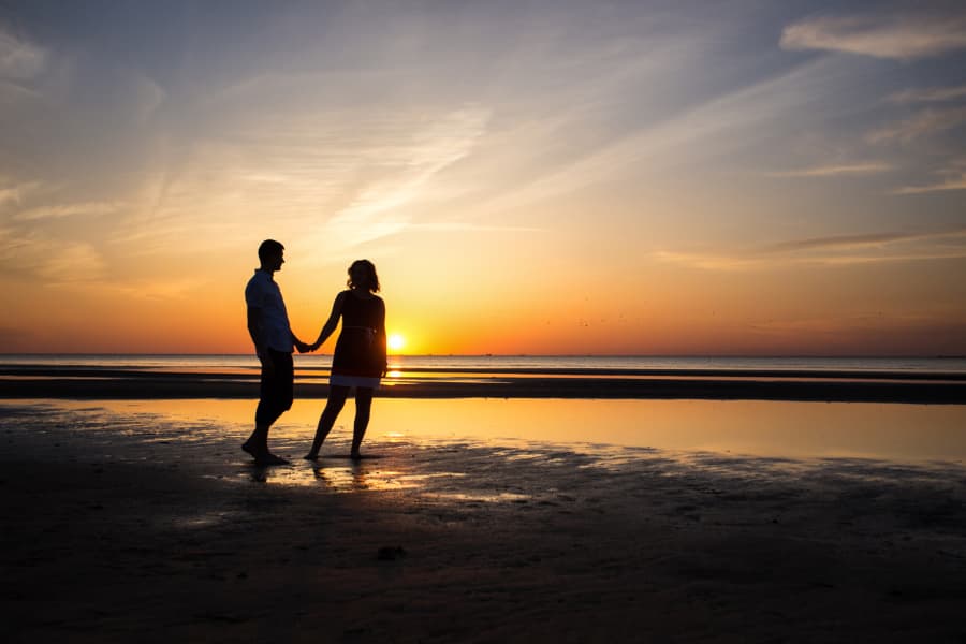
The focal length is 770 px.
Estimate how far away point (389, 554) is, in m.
4.605
